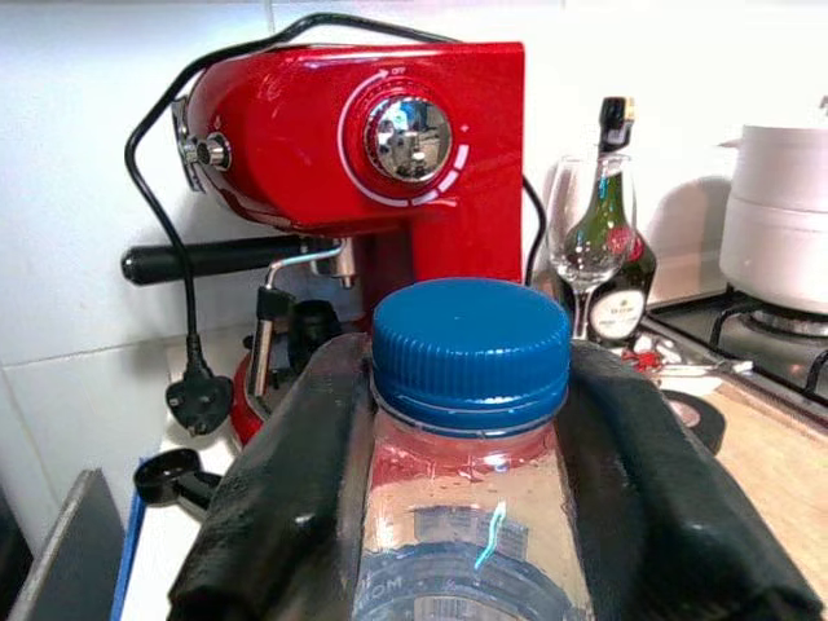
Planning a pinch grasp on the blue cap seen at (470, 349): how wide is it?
Around 0.029 metres across.

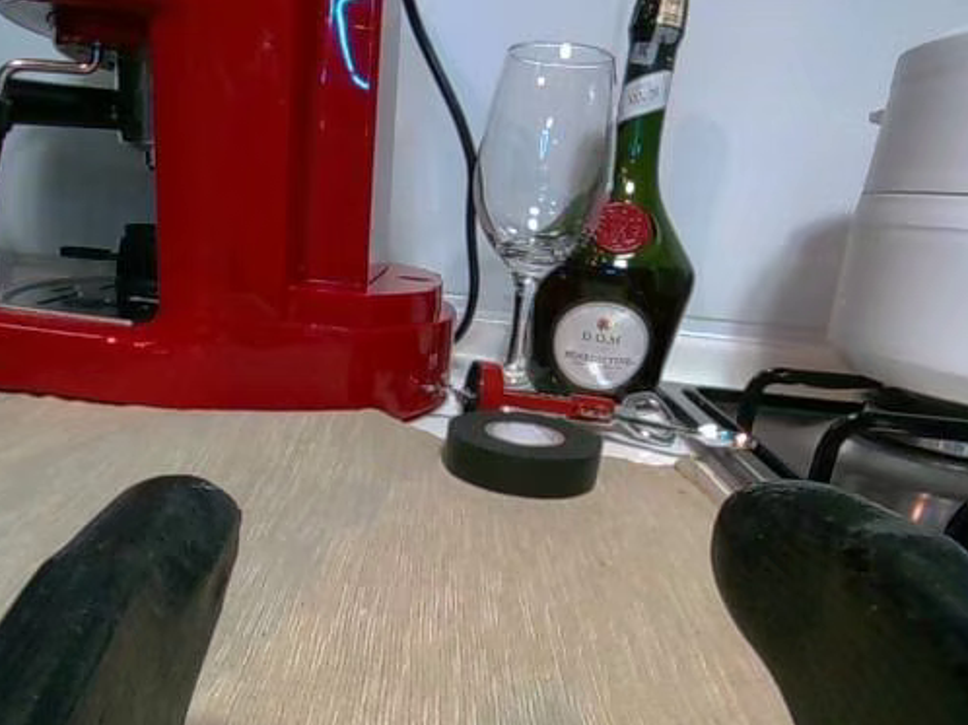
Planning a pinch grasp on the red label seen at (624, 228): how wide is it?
Around 0.032 metres across.

